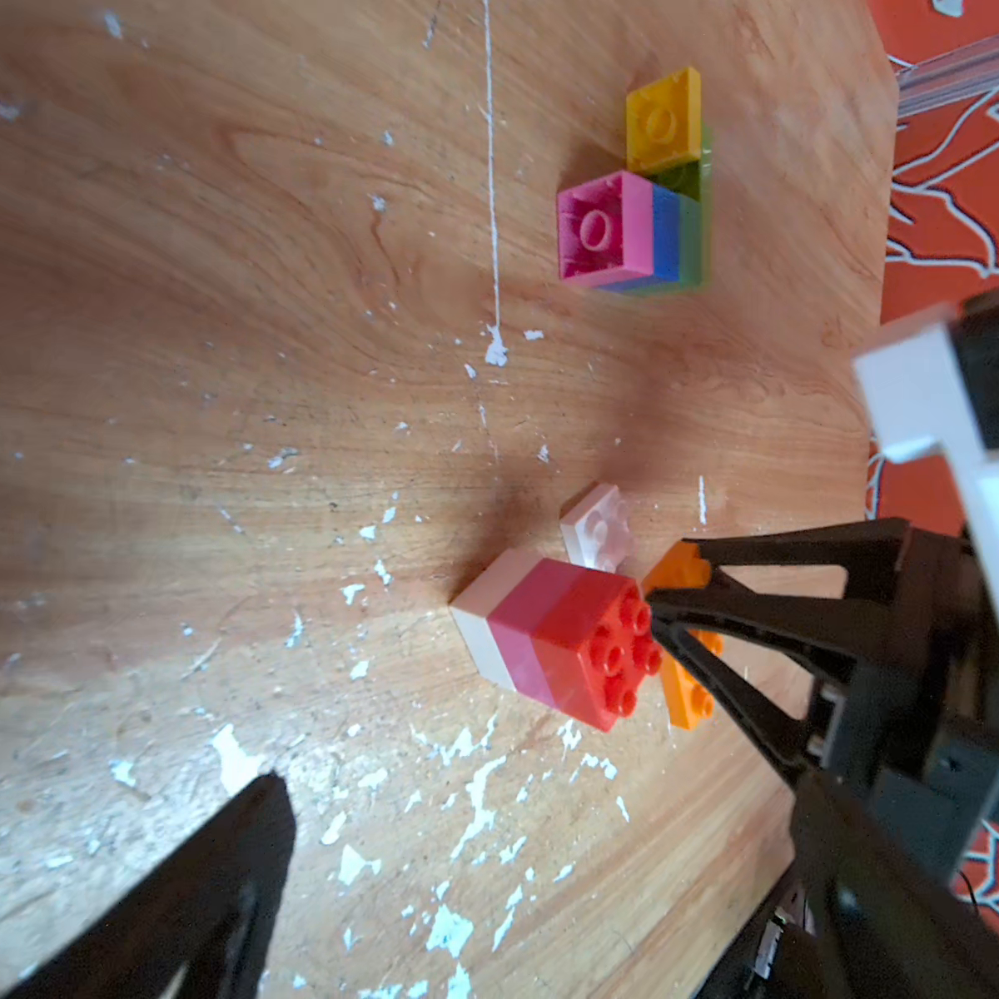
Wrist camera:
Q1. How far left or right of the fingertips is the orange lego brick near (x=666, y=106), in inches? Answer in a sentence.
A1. Seen from the wrist camera, the orange lego brick near (x=666, y=106) is offset from the fingertips by 2.1 in to the right.

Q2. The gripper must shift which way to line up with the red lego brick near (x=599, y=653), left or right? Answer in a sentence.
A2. To bring the tool in line with the red lego brick near (x=599, y=653), nudge it right.

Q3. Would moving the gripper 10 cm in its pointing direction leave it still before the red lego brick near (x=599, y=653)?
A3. no

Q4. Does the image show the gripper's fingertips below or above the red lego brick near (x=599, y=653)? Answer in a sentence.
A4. In the image, the gripper's fingertips are below the red lego brick near (x=599, y=653).

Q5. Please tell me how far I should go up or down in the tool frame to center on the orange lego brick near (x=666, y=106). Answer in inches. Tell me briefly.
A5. Move 4.5 in up.

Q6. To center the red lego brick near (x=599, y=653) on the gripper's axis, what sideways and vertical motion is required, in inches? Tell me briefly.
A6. Move 0.7 in to the right and 0.8 in down.

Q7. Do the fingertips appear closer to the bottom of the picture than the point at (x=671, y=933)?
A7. No.

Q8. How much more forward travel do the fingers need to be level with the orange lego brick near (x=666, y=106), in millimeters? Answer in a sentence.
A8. The forward distance from the fingertips along the gripper's pointing direction to the orange lego brick near (x=666, y=106) is 214 mm.

